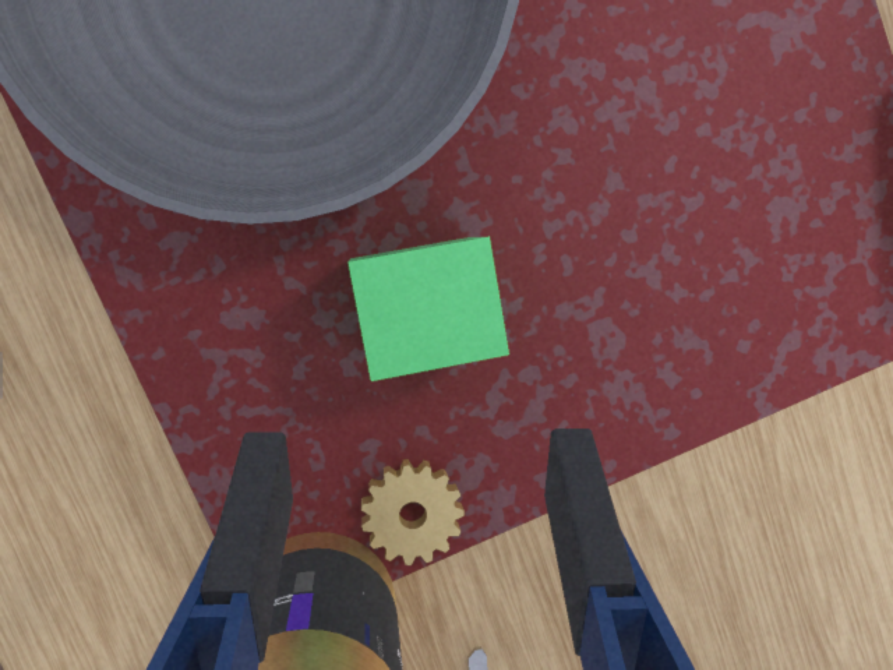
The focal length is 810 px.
Robot, how far forward along the gripper's pointing direction is the gear from your fingertips?
=> 3.2 inches.
What is the forward (approach-axis) distance from the jaw tips to the block?
=> 3.2 inches.
sideways move needed to align with the block?
=> Right 0.1 inches.
find the forward offset of the point at <279, 251> from the fingertips along the gripper's pointing direction
=> 5.0 inches.
